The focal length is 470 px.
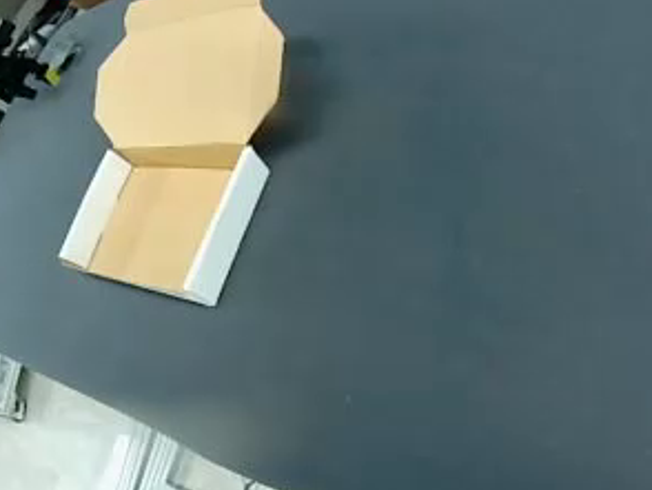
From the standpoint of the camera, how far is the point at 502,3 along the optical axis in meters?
0.425

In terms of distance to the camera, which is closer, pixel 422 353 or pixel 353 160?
pixel 422 353

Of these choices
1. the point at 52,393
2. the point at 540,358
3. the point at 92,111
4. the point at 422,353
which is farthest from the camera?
the point at 52,393

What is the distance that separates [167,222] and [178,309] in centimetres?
10.0

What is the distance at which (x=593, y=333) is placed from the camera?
28.0 centimetres

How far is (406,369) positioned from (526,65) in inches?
11.68

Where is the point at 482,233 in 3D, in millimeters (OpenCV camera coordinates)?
(117, -13, 337)

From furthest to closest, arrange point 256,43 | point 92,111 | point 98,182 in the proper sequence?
point 92,111 → point 98,182 → point 256,43

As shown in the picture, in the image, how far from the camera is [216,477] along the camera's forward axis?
1087mm

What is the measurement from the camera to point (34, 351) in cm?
46.5

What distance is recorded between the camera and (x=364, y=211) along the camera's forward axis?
1.244 feet

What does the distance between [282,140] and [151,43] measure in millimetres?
187

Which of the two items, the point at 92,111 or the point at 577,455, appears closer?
the point at 577,455

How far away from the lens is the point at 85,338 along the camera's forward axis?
0.439 m

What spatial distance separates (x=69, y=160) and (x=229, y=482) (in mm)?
893

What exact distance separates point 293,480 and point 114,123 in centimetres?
42.4

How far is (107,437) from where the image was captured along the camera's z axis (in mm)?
1268

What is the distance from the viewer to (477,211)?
346 mm

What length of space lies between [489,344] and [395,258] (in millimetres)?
95

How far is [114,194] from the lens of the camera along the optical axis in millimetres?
503

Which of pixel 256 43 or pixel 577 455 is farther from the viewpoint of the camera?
pixel 256 43

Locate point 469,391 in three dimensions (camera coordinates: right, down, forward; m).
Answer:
(0.099, 0.092, 0.294)

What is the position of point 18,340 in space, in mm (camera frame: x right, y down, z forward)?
(-382, 105, 485)
